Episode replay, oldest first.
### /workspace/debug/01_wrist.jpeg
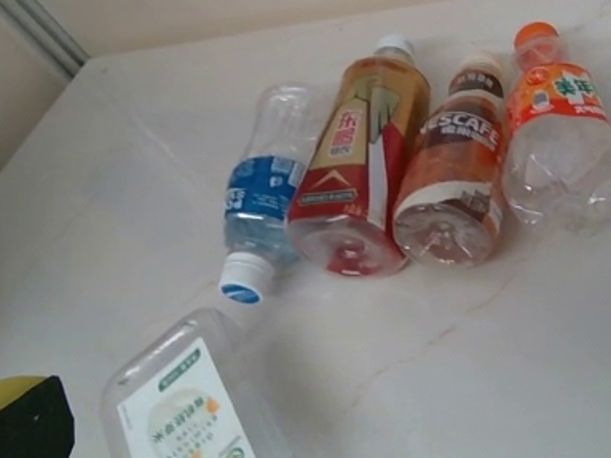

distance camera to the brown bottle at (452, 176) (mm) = 323
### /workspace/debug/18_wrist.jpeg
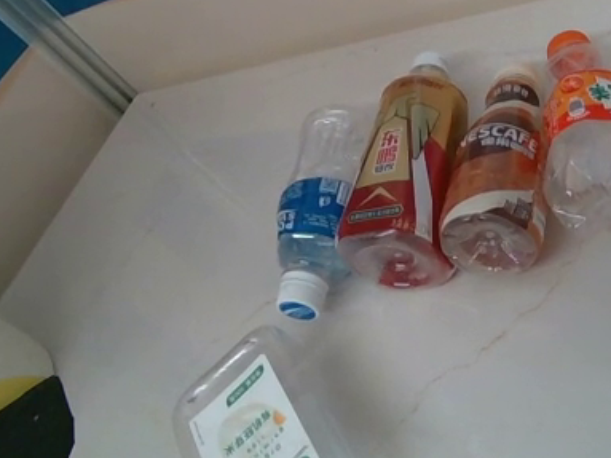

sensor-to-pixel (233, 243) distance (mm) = 544
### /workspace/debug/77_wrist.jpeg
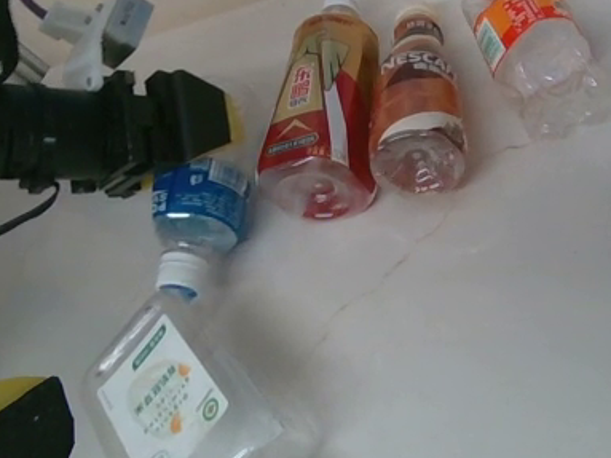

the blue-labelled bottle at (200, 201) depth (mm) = 417
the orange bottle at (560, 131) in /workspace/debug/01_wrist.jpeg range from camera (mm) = 310
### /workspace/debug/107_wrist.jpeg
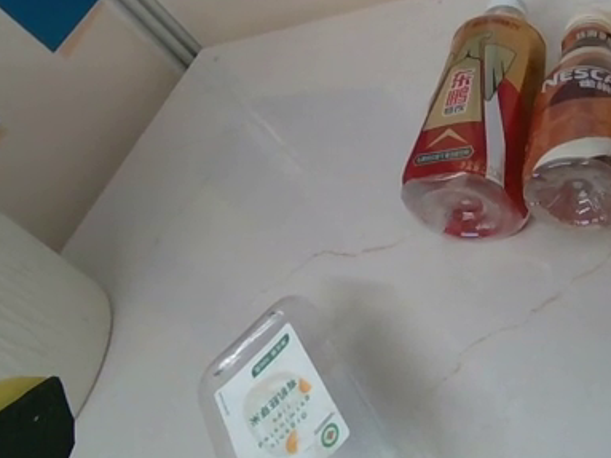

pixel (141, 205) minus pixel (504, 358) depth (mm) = 372
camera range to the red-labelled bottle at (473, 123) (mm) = 343
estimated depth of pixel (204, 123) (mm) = 716
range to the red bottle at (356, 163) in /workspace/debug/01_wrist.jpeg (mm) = 360
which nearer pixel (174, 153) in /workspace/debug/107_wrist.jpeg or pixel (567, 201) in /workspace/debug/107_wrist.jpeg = pixel (567, 201) in /workspace/debug/107_wrist.jpeg
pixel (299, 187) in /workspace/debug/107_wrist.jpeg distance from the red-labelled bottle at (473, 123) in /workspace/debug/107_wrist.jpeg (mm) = 211
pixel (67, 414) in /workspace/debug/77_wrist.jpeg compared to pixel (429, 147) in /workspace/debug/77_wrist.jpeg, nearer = pixel (67, 414) in /workspace/debug/77_wrist.jpeg
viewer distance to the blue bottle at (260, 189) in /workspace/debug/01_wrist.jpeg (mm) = 398
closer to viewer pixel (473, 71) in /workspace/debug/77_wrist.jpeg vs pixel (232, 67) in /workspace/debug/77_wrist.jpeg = pixel (473, 71) in /workspace/debug/77_wrist.jpeg
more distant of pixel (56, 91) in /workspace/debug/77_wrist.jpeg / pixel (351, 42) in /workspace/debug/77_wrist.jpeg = pixel (351, 42) in /workspace/debug/77_wrist.jpeg
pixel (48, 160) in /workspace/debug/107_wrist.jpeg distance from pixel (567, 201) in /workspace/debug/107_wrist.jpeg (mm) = 662
